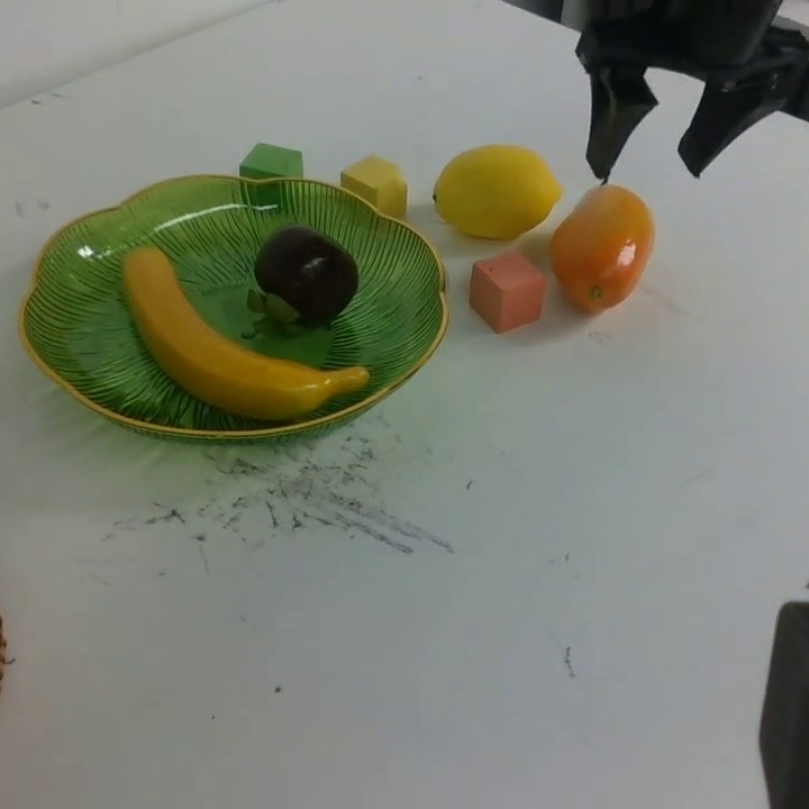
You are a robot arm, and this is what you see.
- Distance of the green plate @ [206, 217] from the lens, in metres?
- 0.660 metres
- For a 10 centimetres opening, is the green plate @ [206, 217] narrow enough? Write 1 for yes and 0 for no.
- 0
